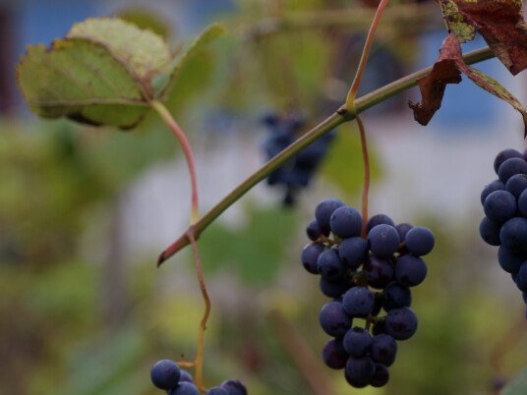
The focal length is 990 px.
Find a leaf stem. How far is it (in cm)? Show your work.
Location: (185, 150)
Edges: (158, 100), (199, 217)
Size in the image = sqrt((199 - 158)**2 + (217 - 100)**2) = 124 px
Actual size ~ 6.2 cm
Depth = focal length * actual size / size in the image = 990 * 6.2 / 124 = 49.5 cm
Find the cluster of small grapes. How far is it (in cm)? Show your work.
Location: (359, 283)
Edges: (357, 210), (373, 385)
Size in the image = sqrt((373 - 357)**2 + (385 - 210)**2) = 176 px
Actual size ~ 7.3 cm
Depth = focal length * actual size / size in the image = 990 * 7.3 / 176 = 41.1 cm
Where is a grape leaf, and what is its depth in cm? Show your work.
Location: (94, 73)
Edges: (20, 86), (169, 59)
Size in the image = sqrt((169 - 20)**2 + (86 - 59)**2) = 151 px
Actual size ~ 7.8 cm
Depth = focal length * actual size / size in the image = 990 * 7.8 / 151 = 51.1 cm
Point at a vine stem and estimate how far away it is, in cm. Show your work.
Location: (204, 314)
Edges: (191, 230), (203, 391)
Size in the image = sqrt((203 - 191)**2 + (391 - 230)**2) = 161 px
Actual size ~ 6.8 cm
Depth = focal length * actual size / size in the image = 990 * 6.8 / 161 = 41.8 cm
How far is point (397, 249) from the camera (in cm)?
40.8
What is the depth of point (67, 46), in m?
0.498
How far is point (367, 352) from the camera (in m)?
0.410
